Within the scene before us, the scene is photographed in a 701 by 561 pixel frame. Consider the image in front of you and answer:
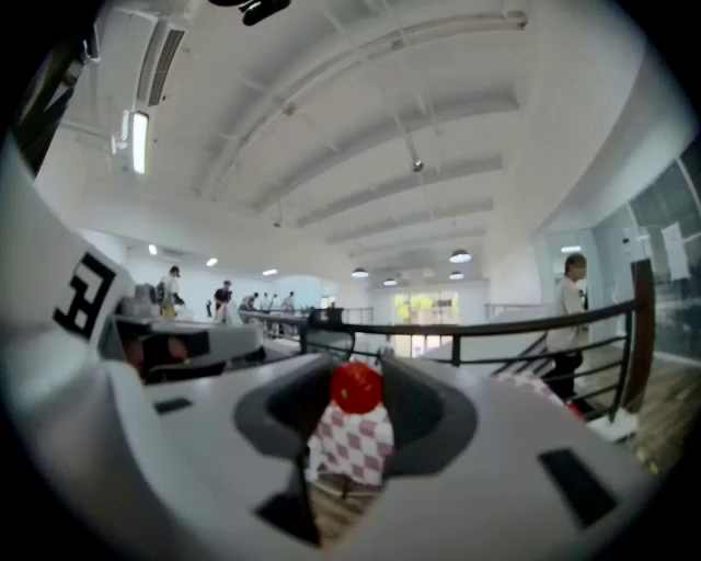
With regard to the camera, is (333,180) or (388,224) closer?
(333,180)

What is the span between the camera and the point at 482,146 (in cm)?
200.9

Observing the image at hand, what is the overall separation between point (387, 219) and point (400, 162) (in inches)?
87.09

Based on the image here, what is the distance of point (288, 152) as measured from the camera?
238.9cm

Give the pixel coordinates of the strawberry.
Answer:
(358, 387)

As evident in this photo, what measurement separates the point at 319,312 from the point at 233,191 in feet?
12.759

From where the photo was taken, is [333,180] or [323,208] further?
[323,208]

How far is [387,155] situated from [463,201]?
2501mm

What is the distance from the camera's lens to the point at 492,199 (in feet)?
11.071

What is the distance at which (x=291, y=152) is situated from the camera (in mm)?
2401

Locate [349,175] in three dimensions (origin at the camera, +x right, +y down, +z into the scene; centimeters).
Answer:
(-7.3, -217.6, 319.8)

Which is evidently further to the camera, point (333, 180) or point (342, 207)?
point (342, 207)

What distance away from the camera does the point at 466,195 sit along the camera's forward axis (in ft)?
11.168

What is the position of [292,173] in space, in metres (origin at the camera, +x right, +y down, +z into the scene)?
(-1.222, -2.109, 2.913)

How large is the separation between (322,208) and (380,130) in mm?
2805

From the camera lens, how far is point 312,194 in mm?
3787

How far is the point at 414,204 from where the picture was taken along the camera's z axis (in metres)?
4.060

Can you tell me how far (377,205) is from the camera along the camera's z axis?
421.1 centimetres
